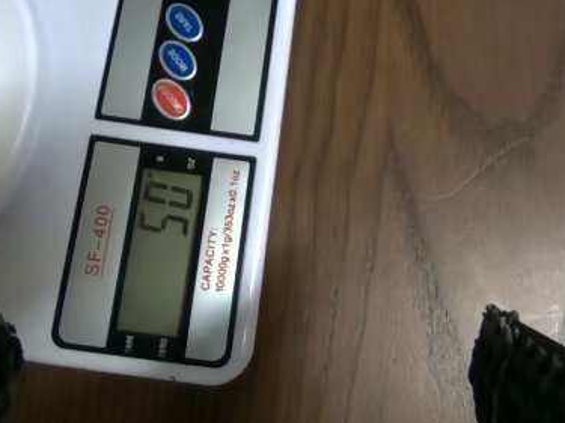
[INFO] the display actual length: 5.2 cm
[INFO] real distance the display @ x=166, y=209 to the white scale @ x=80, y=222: 2.8 cm
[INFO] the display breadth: 2.0 cm
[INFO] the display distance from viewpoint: 16.0 cm
